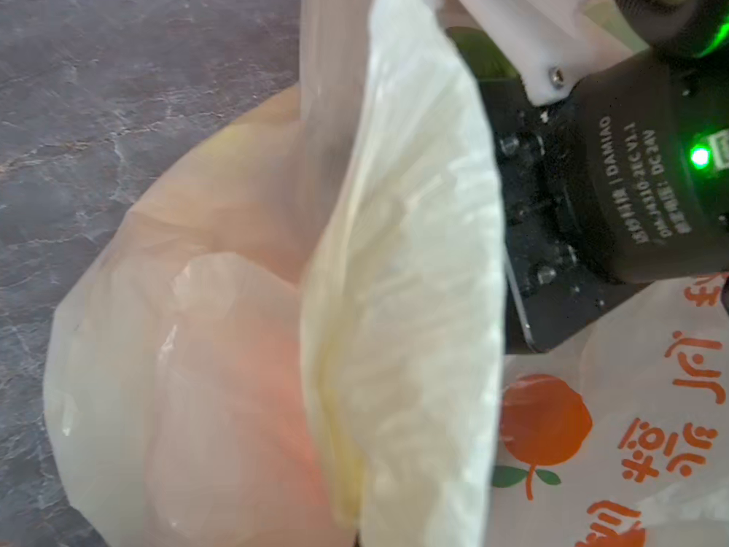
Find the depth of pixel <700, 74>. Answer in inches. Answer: Close to 3.7in.
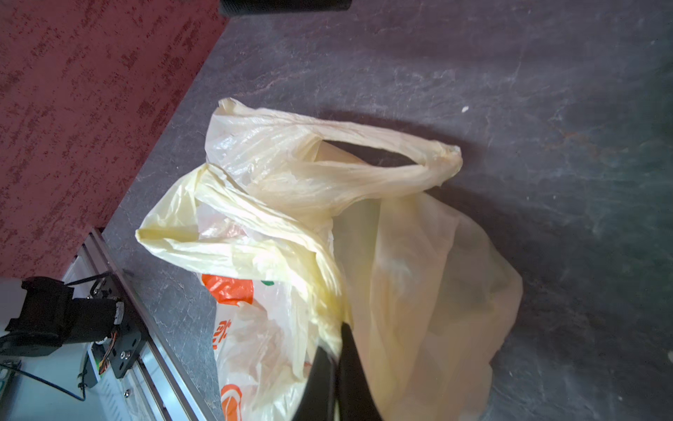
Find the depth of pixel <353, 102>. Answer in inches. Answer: Close to 13.5in.
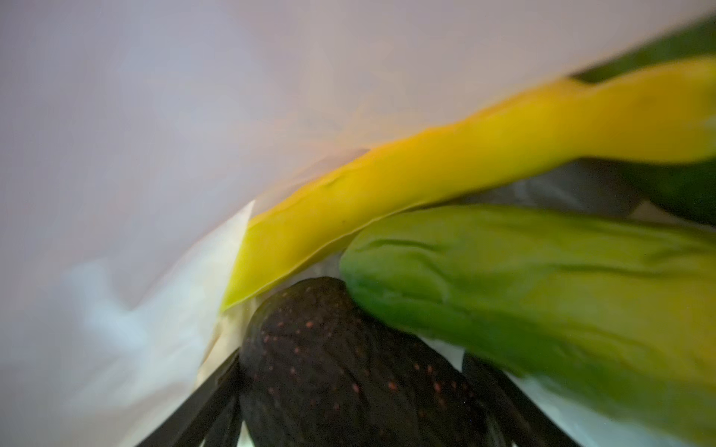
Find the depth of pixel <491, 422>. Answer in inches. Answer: Close to 2.4in.
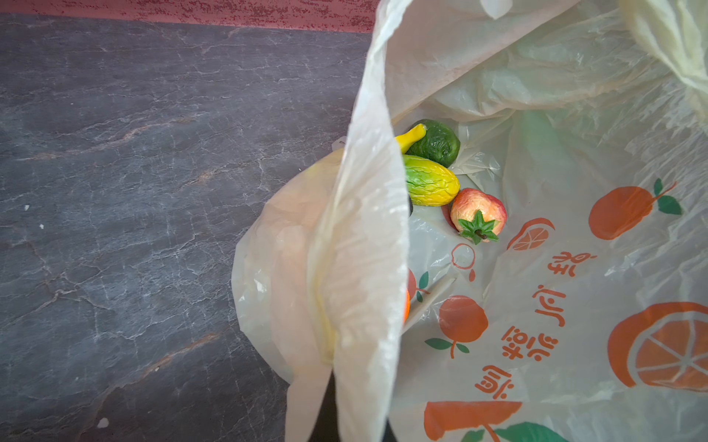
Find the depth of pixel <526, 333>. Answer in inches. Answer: Close to 8.2in.
